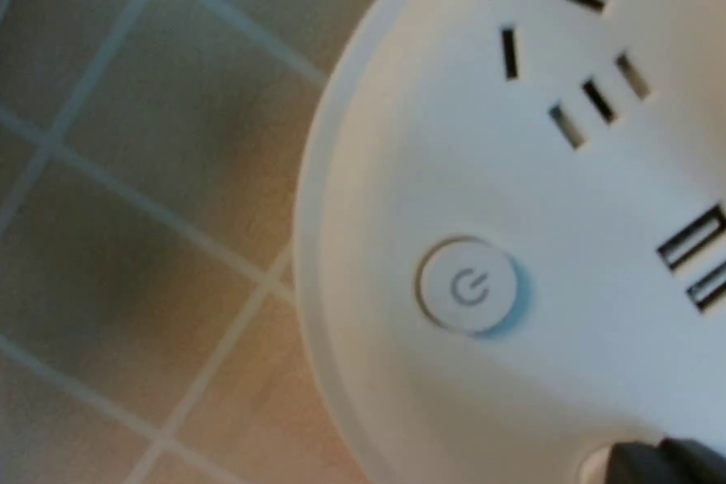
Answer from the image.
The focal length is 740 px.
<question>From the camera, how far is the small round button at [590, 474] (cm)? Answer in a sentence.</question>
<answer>The estimated depth of the small round button at [590, 474] from the camera is 12.1 cm.</answer>
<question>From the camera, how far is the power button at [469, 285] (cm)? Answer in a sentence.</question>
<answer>The estimated depth of the power button at [469, 285] from the camera is 11.2 cm.</answer>
